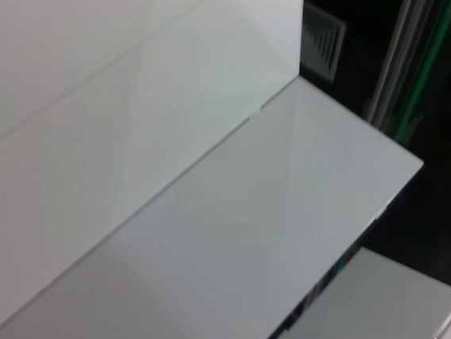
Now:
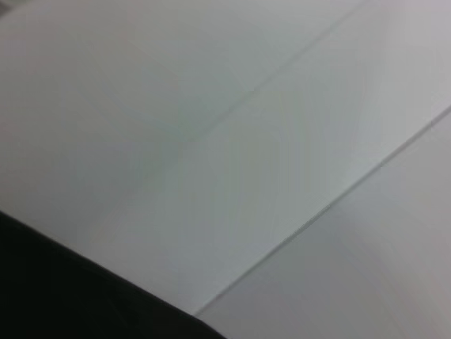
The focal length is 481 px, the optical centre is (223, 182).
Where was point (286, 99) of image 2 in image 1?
[34, 145]
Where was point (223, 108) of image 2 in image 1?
out of view
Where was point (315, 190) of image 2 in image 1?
[80, 229]
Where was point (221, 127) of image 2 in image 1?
out of view
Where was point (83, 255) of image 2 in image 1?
out of view
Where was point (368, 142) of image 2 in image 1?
[128, 184]
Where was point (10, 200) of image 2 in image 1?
out of view
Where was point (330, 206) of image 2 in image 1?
[98, 244]
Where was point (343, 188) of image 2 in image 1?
[110, 227]
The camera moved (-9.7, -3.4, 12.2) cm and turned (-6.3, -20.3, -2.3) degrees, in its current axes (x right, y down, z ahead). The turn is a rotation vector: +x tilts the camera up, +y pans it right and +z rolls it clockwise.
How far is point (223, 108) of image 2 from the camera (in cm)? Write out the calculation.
In image 1: out of view, so can't triangulate
Depth ≈ 59.7 cm
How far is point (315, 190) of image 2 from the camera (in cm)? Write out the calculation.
In image 1: (80, 229)
Lens distortion: small
Without the rotation = (80, 229) rotated by (6.3, 20.3, 2.3) degrees = (254, 172)
Shift in x = 254 − 315 = -61 px
Pixels from centre = 254 − 223 = 31 px
Depth = (focal length × move right − pixels from centre × move ahead) / shift = (481 × (-9.7) − 31 × 12.2) / (-61) = (-4665.7 − 378.2) / (-61) = -5043.9 / (-61) = 82.7 cm
